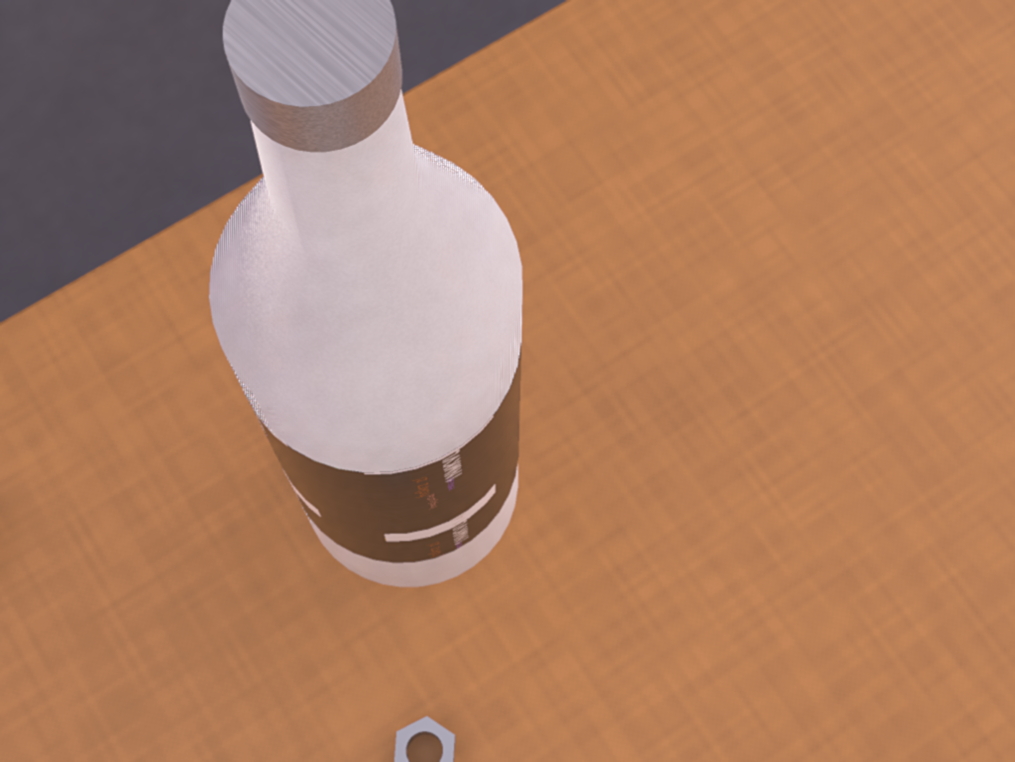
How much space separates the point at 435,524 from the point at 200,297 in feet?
0.54

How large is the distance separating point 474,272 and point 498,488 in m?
0.14

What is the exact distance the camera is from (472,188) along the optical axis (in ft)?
1.22

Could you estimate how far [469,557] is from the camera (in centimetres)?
53.0

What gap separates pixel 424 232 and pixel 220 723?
257 millimetres

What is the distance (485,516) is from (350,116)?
0.24m

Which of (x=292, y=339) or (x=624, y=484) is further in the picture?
(x=624, y=484)

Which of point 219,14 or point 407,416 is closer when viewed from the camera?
point 407,416

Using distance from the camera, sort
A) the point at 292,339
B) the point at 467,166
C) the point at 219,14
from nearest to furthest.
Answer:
the point at 292,339 → the point at 467,166 → the point at 219,14

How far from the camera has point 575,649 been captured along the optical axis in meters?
0.54

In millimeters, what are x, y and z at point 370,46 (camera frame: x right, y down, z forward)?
(-24, -58, 271)

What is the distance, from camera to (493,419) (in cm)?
41.1

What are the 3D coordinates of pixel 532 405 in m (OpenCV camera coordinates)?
(0.009, 0.009, 0.566)

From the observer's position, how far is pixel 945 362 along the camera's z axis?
0.57m

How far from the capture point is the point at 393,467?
0.40m

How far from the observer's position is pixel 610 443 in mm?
562

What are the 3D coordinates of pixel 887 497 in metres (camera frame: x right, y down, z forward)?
(0.134, 0.041, 0.555)

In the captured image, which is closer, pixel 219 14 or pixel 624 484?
pixel 624 484

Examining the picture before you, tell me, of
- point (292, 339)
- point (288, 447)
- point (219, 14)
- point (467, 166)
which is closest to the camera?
point (292, 339)

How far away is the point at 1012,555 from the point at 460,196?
0.944 ft

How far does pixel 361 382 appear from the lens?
0.36m

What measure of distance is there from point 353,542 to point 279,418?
0.12 m

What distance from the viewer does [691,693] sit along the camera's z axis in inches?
21.01
